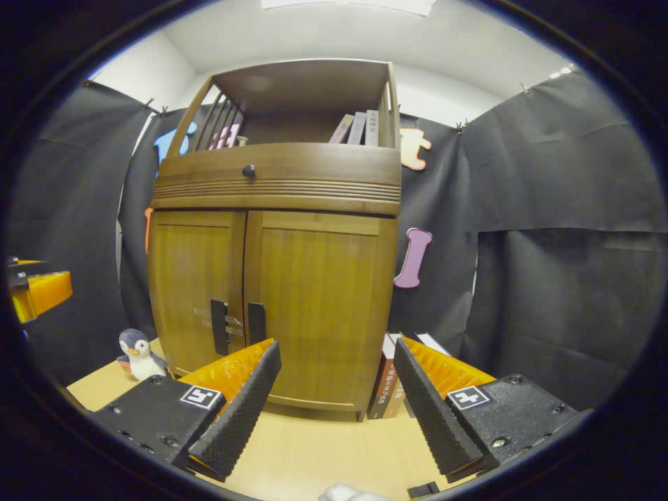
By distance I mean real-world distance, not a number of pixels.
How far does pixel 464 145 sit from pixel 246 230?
48.65 inches

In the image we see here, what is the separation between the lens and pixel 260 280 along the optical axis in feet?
1.297

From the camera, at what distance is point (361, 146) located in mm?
379

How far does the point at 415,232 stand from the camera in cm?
95.6

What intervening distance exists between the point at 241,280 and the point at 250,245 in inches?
3.16

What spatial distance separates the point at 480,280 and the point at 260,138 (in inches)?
48.01

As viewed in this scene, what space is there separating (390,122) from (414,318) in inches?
36.54

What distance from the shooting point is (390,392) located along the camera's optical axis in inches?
16.89

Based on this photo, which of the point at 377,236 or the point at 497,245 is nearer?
the point at 377,236

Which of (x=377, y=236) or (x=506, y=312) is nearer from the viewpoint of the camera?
(x=377, y=236)

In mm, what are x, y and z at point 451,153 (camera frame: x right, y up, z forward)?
(624, 594, 965)

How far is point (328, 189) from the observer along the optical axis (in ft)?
1.236

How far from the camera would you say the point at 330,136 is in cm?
78.1

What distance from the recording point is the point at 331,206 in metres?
0.376

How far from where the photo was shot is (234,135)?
745mm

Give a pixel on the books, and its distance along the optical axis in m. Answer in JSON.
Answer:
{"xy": [387, 383], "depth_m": 0.425}

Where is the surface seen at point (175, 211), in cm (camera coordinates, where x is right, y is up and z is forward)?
(-34.2, 9.7, 38.6)

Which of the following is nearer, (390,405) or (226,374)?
(226,374)
